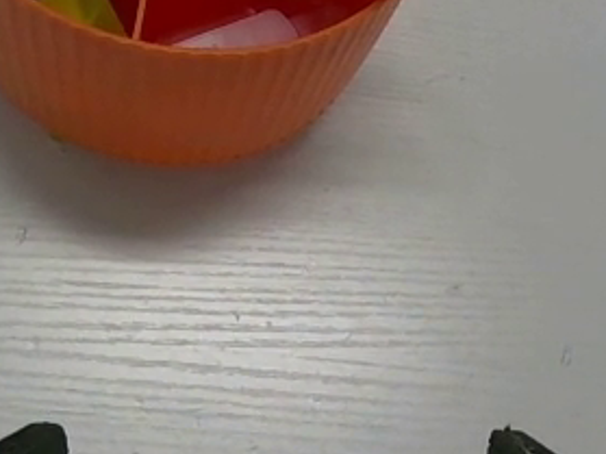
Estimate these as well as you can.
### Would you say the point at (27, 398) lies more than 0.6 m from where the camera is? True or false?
false

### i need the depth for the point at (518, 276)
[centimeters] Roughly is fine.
32 cm

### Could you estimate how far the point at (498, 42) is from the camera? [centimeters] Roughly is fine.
35 cm

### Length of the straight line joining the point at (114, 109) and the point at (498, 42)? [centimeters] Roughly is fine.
17 cm

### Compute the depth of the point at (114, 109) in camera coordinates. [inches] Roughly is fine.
10 in

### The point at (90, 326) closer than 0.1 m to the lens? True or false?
false

